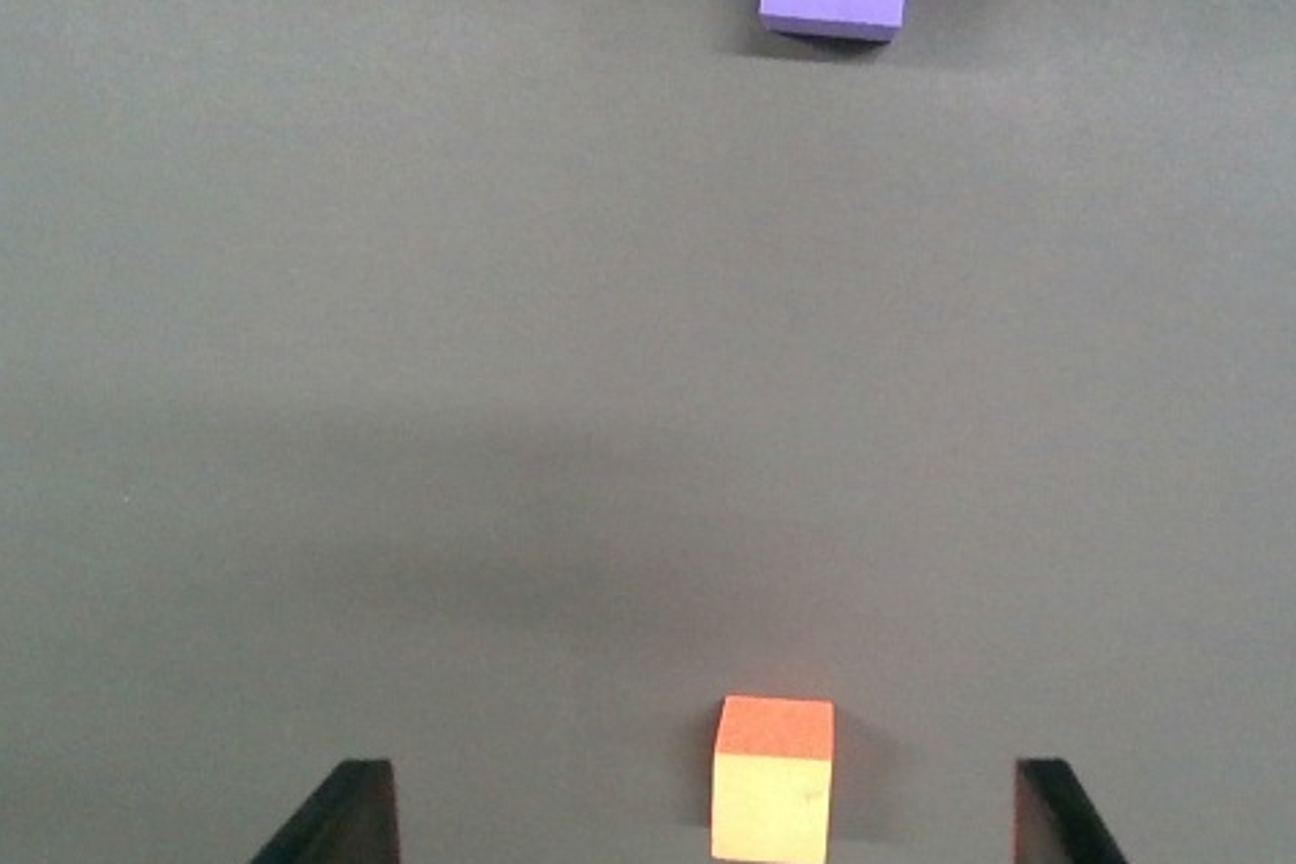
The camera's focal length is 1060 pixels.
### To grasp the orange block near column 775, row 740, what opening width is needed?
0.060m.

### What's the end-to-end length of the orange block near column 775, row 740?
0.086m.

